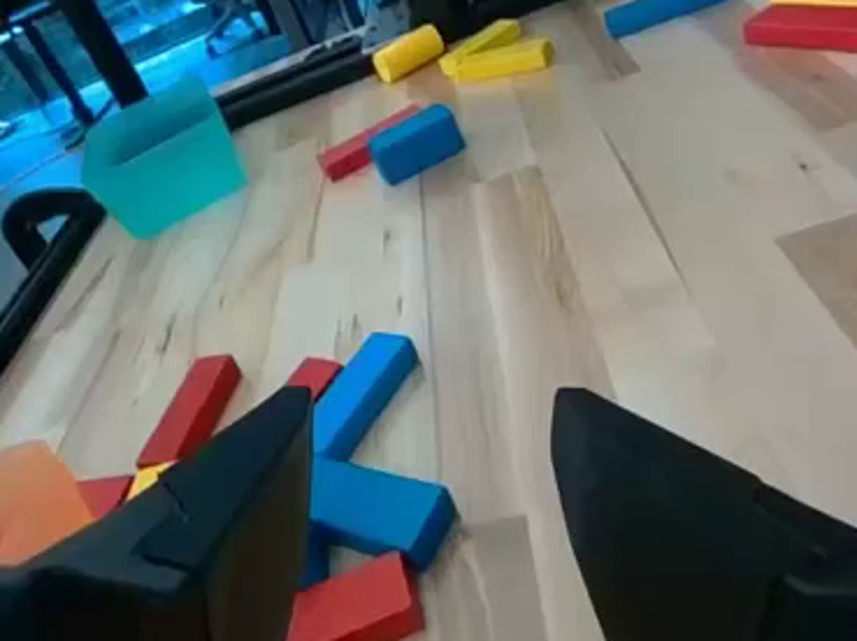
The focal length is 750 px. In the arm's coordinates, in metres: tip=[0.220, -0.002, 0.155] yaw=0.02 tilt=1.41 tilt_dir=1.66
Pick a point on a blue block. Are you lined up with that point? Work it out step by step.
Blue block: pixel (421, 138)
Where the gripper would land if it went straight down: below the image
Error right in the image ≈ -0.014 m
Error up in the image ≈ 0.420 m
Image right, in the arm's axes = (cos(yaw), sin(yaw)) = (cos(0.02), sin(0.02)) = (1.000, 0.020)
Image up, in the arm's axes = (-sin(yaw), cos(yaw)) = (-0.020, 1.000)
Move = error right × image right + error up × image up = -0.014 × (1.000, 0.020) + 0.420 × (-0.020, 1.000) = (-0.022, 0.420) m
New position = tip + move = (0.220, -0.002) + (-0.022, 0.420) = (0.198, 0.418) m
Distance to move = √((-0.022)² + 0.420²) = 0.421 m
Lined up (within 0.02 m)? 0.421 ≥ 0.02, so no
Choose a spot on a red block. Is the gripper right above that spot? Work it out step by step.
Red block: pixel (189, 421)
Where the gripper would land if it went straight down: below the image
Error right in the image ≈ -0.163 m
Error up in the image ≈ 0.215 m
Image right, in the arm's axes = (cos(yaw), sin(yaw)) = (cos(0.02), sin(0.02)) = (1.000, 0.020)
Image up, in the arm's axes = (-sin(yaw), cos(yaw)) = (-0.020, 1.000)
Move = error right × image right + error up × image up = -0.163 × (1.000, 0.020) + 0.215 × (-0.020, 1.000) = (-0.167, 0.212) m
New position = tip + move = (0.220, -0.002) + (-0.167, 0.212) = (0.053, 0.210) m
Distance to move = √((-0.167)² + 0.212²) = 0.270 m
Lined up (within 0.02 m)? 0.270 ≥ 0.02, so no
